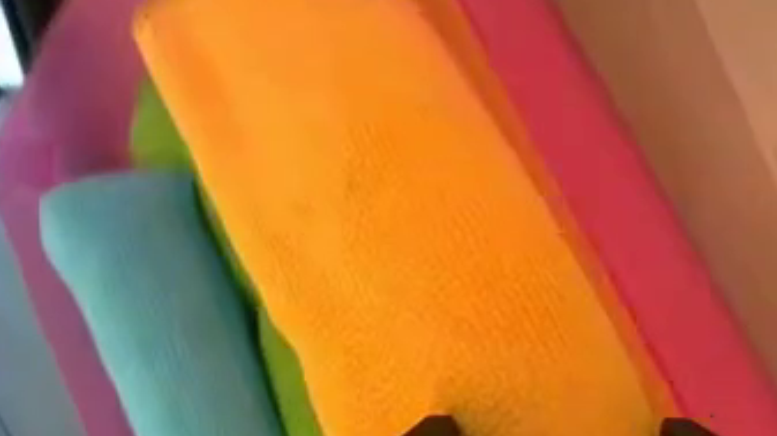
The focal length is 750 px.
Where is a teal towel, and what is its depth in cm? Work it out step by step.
Position in the image: (132, 250)
Edge pixels: (115, 389), (255, 323)
Apparent size = sqrt((255 - 115)**2 + (389 - 323)**2) = 155 px
Physical size ~ 3.8 cm
Depth = focal length * physical size / apparent size = 750 * 3.8 / 155 = 18.4 cm
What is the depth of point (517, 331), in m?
0.108
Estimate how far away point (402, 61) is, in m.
0.131
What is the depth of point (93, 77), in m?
0.243
